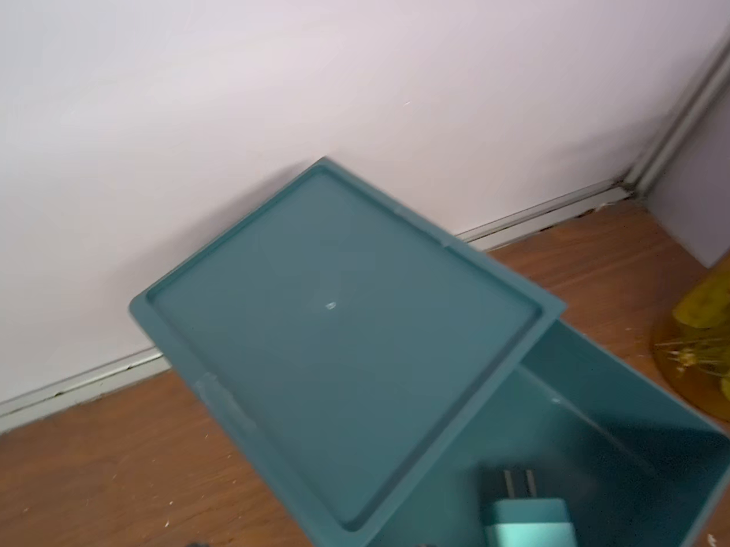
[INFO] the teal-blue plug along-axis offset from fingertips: 8.8 centimetres
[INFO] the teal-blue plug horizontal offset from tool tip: Right: 12.3 centimetres
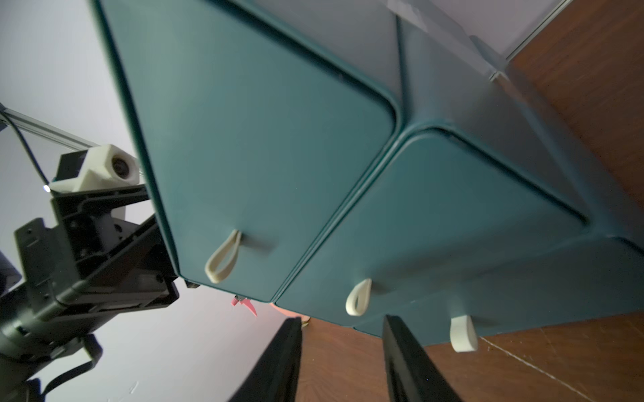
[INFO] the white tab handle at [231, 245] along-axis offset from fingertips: 2.3 centimetres
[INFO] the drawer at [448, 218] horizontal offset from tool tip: Right: 3.9 centimetres
